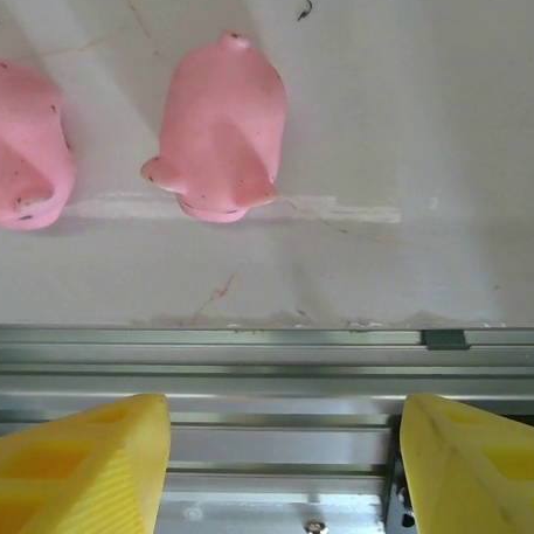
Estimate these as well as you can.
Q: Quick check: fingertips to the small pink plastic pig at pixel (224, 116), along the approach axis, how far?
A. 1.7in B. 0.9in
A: A
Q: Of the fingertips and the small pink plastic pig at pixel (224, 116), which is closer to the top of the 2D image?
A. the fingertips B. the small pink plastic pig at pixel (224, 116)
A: B
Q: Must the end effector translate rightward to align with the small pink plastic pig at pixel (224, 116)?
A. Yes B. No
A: B
